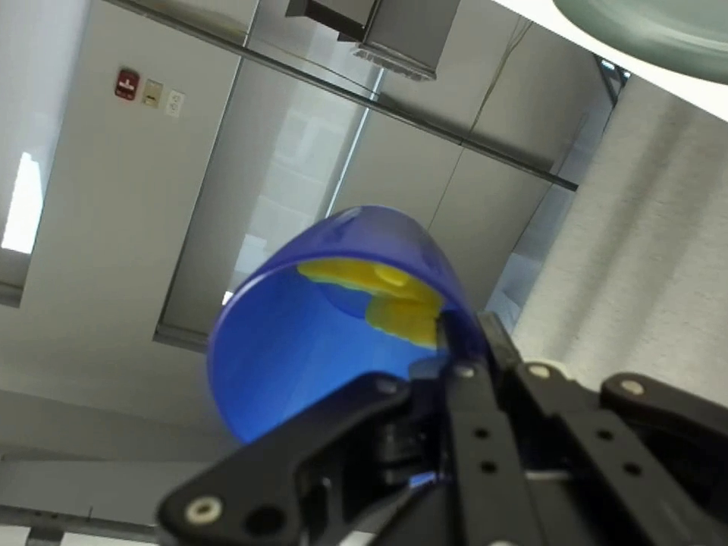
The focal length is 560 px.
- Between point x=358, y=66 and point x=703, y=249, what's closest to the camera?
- Point x=703, y=249, it seems.
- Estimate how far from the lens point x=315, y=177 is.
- It's about 2.78 meters away.
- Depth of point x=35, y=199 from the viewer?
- It's about 2.55 meters away.
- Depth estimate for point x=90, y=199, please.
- 2.56 meters or so.
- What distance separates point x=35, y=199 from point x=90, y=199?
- approx 0.25 meters
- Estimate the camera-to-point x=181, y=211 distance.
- 2.66 meters.
